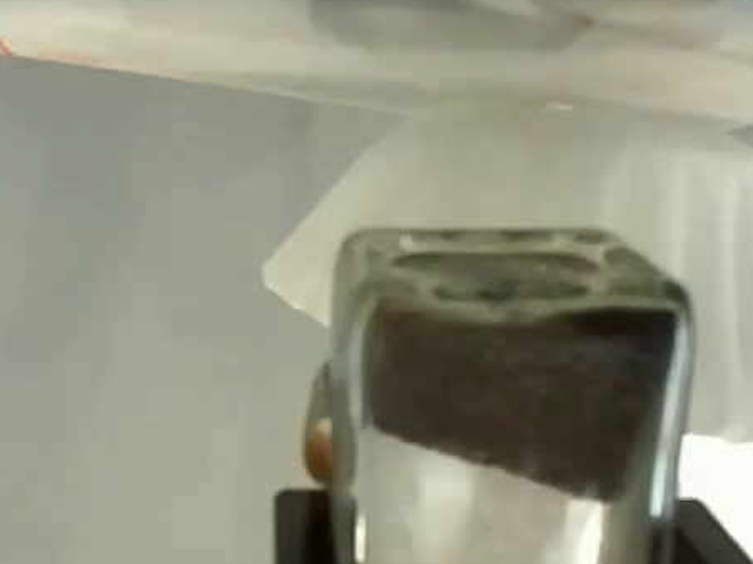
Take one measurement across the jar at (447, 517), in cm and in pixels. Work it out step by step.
Actual size ≈ 4.0 cm
Edge pixels: (331, 505), (663, 540)
Size in pixels = sqrt((663 - 331)^2 + (540 - 505)^2) = 334 px
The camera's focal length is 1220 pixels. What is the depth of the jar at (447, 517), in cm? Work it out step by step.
Depth = focal length * actual size / size in pixels = 1220 * 4.0 / 334 = 14.6 cm
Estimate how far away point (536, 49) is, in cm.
17.1
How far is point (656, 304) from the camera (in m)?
0.14
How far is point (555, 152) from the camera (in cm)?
25.7
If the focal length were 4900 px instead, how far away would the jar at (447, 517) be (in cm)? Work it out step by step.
Depth = focal length * actual size / size in pixels = 4900 * 4.0 / 334 = 58.7 cm
